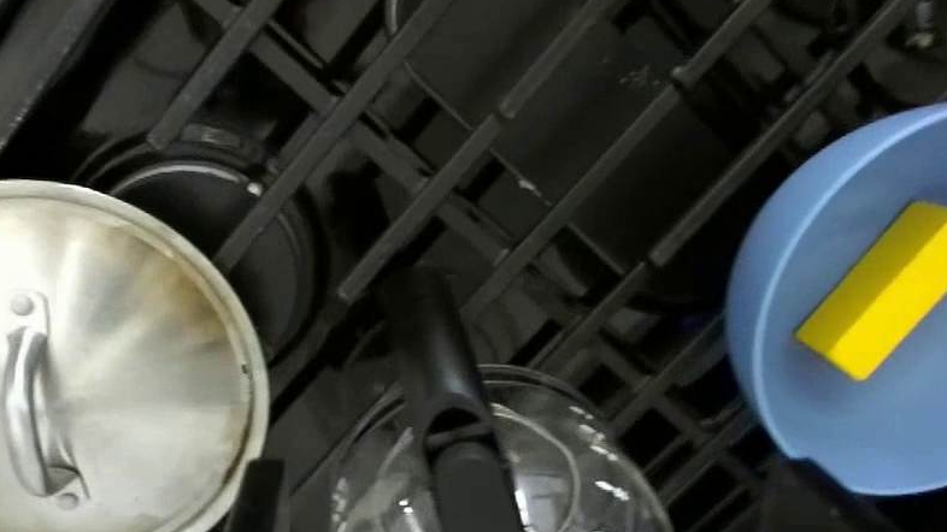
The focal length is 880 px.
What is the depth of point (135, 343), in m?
0.384
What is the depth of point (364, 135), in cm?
37.1
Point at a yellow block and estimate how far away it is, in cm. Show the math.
Location: (894, 290)
Endpoints: (862, 258), (926, 317)
Size in pixels = √((926 − 862)² + (317 − 258)²) = 87 px
Real size ≈ 3.8 cm
Distance = focal length × real size / size in pixels = 880 × 3.8 / 87 = 38.4 cm
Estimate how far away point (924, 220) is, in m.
0.395
